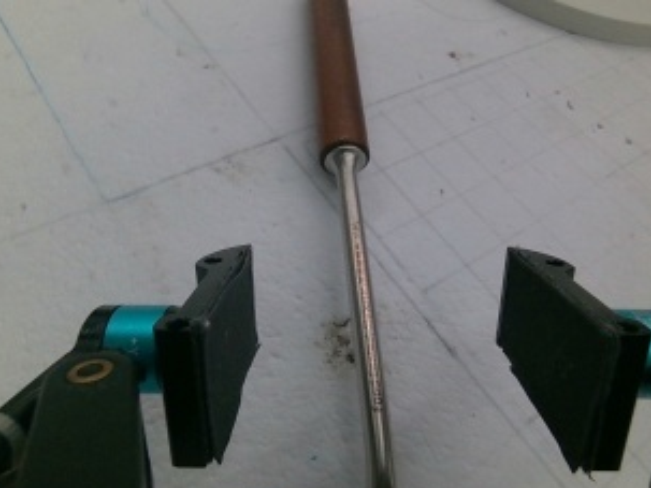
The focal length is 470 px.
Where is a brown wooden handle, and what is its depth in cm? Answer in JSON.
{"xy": [340, 123], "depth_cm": 16.1}
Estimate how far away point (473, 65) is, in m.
0.224
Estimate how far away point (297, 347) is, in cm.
13.3
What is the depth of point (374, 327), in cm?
13.5
